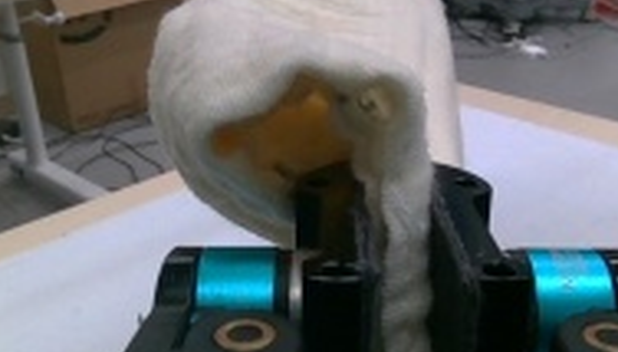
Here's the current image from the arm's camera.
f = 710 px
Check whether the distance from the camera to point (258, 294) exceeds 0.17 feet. Yes
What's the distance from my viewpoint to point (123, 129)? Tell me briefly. Its depth is about 8.3 feet.
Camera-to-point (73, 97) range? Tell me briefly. About 8.0 feet from the camera.
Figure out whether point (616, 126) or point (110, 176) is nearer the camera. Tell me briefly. It looks like point (616, 126) is nearer.
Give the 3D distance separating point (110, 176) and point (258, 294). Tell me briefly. Around 7.1 feet, point to point.
